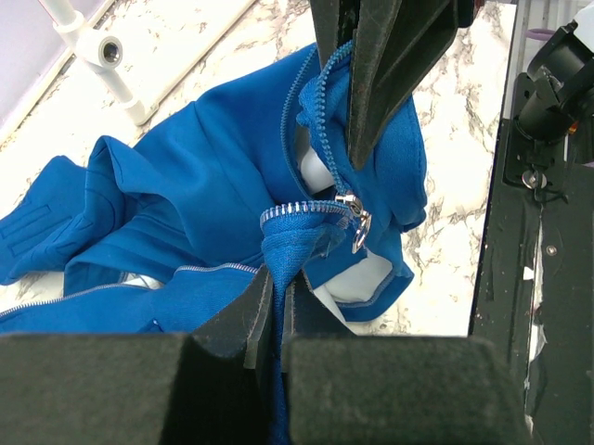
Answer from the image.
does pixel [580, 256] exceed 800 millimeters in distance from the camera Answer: No.
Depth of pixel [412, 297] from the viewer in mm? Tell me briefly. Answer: Looks like 430 millimeters.
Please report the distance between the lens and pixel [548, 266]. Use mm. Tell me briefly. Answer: 432 millimeters from the camera.
